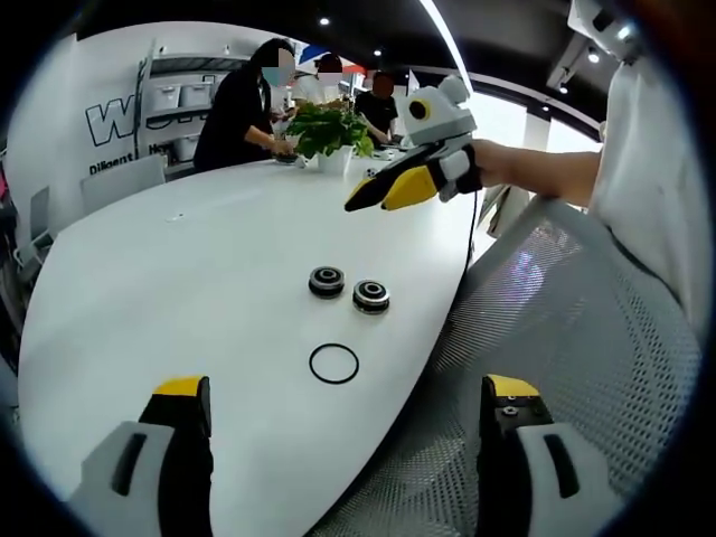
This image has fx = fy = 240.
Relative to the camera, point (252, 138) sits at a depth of 1036 mm.
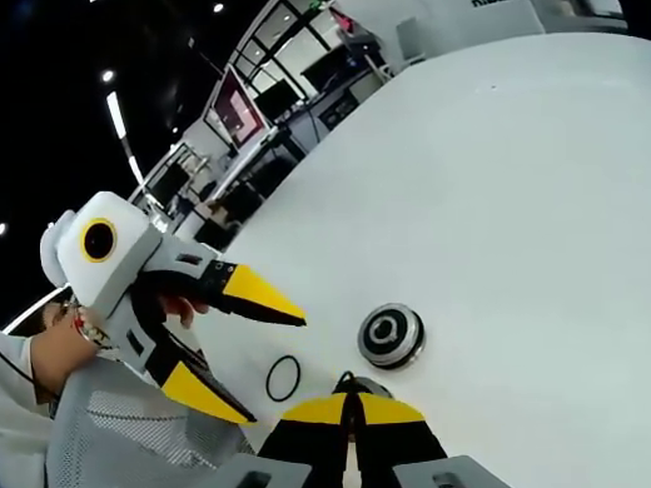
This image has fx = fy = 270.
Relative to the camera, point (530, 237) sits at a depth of 143 mm.
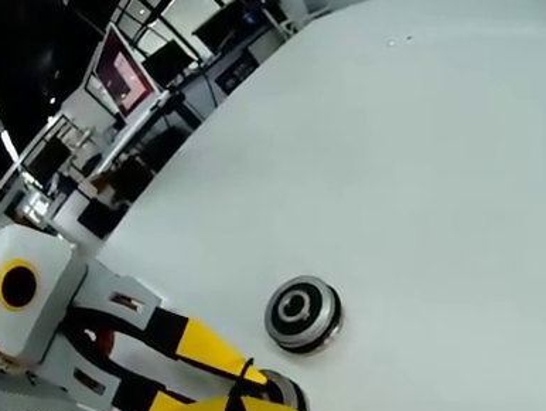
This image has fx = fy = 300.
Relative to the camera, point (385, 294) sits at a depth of 149 mm.
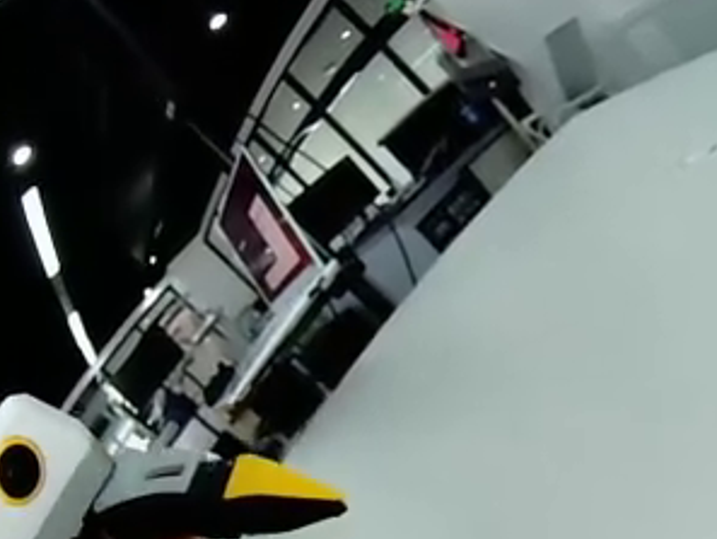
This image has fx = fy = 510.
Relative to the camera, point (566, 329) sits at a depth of 328 mm.
